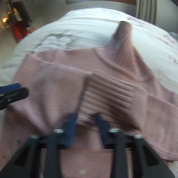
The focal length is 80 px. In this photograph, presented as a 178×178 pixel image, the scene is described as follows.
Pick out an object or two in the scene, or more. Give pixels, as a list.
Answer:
- ribbed sleeve cuff (107, 94)

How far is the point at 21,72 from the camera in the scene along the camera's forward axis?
14.4 cm

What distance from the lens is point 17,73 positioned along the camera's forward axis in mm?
142

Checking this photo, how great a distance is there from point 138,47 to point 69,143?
0.911 ft

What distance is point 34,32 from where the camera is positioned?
0.931 feet

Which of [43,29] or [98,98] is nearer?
[98,98]

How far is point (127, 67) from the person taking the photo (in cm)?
14.5

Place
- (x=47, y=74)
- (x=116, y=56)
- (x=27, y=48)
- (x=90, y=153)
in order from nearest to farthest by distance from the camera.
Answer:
(x=90, y=153), (x=47, y=74), (x=116, y=56), (x=27, y=48)

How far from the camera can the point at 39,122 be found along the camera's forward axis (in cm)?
9.9

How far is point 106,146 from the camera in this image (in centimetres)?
5.8

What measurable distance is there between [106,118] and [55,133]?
70 mm

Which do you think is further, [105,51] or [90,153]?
[105,51]

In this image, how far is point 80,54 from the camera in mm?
160

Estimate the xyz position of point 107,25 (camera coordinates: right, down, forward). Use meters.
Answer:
(0.079, -0.261, 0.268)

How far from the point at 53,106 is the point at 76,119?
3.8cm

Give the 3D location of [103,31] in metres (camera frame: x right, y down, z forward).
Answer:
(0.051, -0.191, 0.230)

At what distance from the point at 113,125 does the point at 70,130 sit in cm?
6.4

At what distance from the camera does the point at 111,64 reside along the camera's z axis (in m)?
0.148
